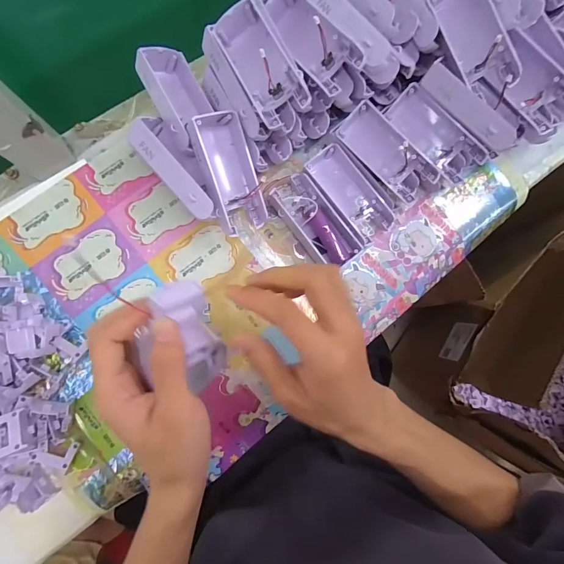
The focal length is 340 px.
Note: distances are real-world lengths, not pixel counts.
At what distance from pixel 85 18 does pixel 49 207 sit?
439 millimetres

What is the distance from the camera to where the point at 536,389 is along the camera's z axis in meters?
0.55

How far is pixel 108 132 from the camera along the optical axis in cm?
36.9

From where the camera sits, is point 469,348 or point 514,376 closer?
point 514,376

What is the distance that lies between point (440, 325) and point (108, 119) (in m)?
0.85

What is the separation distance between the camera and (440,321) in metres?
0.89

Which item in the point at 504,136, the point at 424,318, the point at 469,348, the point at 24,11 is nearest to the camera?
the point at 504,136

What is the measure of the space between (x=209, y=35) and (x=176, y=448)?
337 mm

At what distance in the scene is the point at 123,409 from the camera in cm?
20.8

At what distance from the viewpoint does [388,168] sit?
36.8cm

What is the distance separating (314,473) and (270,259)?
0.864 feet

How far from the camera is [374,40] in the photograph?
299 mm

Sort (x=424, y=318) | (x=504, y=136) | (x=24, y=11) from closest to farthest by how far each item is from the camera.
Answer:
(x=504, y=136), (x=24, y=11), (x=424, y=318)

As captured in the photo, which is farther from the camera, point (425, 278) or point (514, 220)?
point (514, 220)

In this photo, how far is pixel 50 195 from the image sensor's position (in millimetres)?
344

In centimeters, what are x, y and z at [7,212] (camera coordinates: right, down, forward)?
(-27.3, -7.0, 33.9)

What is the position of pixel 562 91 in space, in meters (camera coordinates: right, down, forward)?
(0.270, -0.183, 0.327)

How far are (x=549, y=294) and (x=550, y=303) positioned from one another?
25 mm

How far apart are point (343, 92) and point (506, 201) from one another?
0.24 metres

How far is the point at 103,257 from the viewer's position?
349 millimetres

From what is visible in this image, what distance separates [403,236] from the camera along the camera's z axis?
1.268 feet

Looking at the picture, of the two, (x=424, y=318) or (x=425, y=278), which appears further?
(x=424, y=318)

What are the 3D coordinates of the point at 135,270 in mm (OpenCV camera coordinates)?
(-151, -12, 351)
